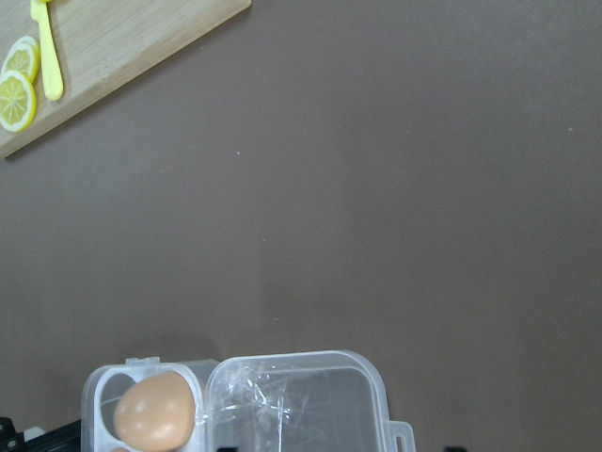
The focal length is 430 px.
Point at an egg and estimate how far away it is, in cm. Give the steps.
Pixel: (153, 419)
Edges: (115, 428), (194, 402)
Span in pixels = sqrt((194 - 115)^2 + (428 - 402)^2) = 83 px
Actual span: about 4.4 cm
Distance = focal length * actual span / span in pixels = 430 * 4.4 / 83 = 22.8 cm
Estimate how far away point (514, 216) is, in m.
0.216
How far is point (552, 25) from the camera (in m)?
0.220
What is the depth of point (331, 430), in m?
0.241
